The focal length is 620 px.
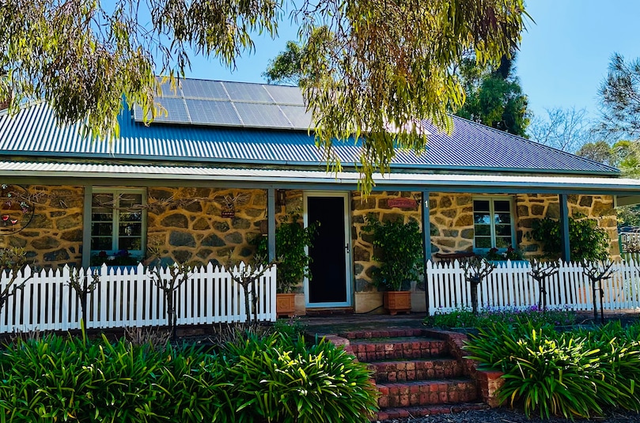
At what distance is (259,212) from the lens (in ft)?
33.4

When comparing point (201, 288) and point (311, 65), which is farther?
point (201, 288)

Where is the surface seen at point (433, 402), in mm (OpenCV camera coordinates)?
(1133, 1911, 6302)

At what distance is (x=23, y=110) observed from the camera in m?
11.0

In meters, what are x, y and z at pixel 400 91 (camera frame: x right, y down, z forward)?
(0.69, -1.03, 5.30)

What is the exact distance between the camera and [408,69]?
5.30 meters

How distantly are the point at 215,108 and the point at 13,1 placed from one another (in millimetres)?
6658

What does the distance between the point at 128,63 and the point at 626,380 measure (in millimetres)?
5972

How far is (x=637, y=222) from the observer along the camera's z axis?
26562mm

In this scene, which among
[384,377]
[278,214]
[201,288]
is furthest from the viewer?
[278,214]

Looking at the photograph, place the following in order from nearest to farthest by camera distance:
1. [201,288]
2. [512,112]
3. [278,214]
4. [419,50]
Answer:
[419,50], [201,288], [278,214], [512,112]

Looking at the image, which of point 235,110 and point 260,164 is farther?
point 235,110

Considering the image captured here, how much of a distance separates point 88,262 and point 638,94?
9047 mm

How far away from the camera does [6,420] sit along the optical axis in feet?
15.6

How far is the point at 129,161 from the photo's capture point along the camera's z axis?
31.5ft

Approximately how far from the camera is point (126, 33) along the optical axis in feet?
20.1

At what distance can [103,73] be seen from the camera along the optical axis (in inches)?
248

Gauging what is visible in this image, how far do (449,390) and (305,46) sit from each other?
371 centimetres

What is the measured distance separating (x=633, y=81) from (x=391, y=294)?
5.40 meters

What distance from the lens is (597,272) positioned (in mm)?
9668

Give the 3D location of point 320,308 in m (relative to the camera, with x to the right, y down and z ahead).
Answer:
(0.01, 1.59, 10.25)

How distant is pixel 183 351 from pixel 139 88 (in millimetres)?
2711

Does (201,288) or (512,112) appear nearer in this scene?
(201,288)
